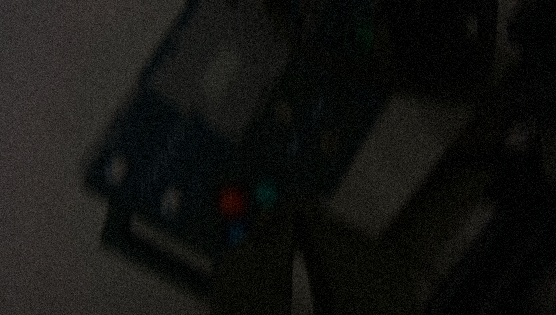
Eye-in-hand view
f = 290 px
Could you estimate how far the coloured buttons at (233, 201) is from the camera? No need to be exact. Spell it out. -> twenty-six centimetres
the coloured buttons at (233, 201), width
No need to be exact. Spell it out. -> three centimetres
